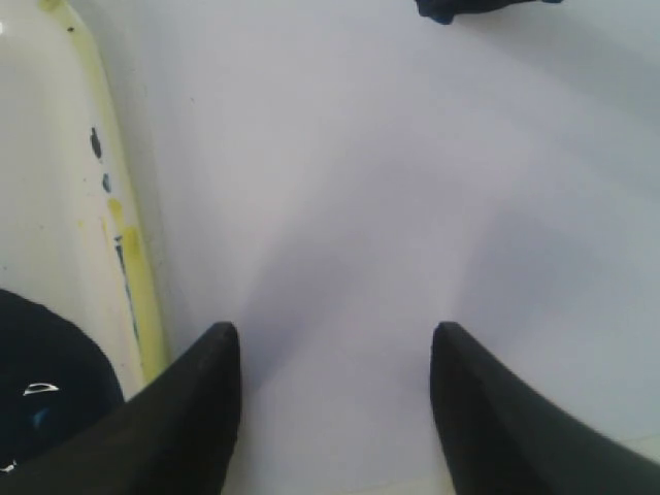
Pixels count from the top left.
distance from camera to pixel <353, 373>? 13.1cm
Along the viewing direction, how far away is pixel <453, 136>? 14.1cm
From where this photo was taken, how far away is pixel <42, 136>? 13.8cm
